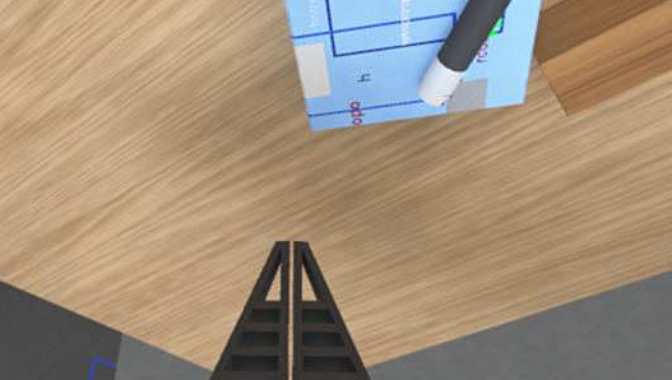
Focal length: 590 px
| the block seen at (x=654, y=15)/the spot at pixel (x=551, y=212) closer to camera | The block seen at (x=654, y=15). |
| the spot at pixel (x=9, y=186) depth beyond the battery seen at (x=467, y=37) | 8.8 cm. |
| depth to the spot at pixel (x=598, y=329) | 226.8 cm. |
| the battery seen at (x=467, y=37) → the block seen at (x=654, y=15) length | 6.1 cm. |
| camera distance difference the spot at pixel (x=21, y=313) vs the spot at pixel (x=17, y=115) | 34.6 cm. |
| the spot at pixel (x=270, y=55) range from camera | 21.6 cm. |
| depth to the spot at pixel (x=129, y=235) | 29.7 cm. |
